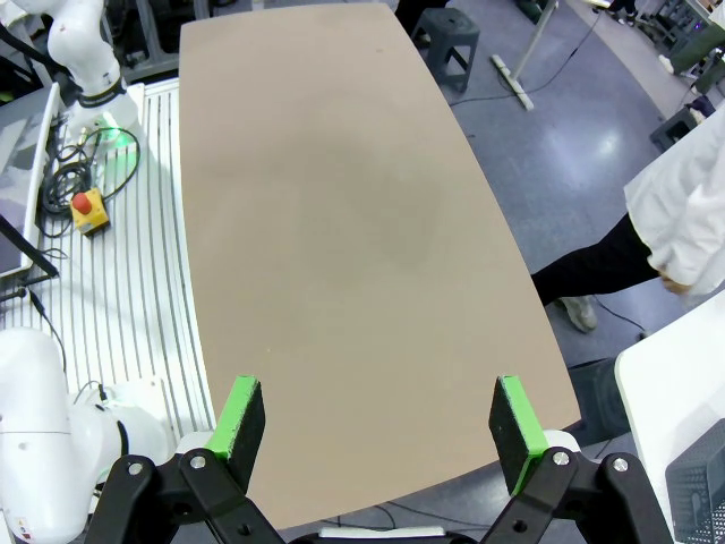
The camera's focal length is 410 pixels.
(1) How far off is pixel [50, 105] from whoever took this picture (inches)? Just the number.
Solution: 32.4
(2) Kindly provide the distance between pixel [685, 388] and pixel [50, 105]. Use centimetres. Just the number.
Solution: 175.9
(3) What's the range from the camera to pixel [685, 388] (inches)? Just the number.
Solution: 28.0
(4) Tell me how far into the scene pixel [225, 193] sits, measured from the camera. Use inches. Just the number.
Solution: 28.2
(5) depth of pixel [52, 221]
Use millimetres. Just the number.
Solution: 783
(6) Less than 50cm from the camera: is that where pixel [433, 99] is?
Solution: no
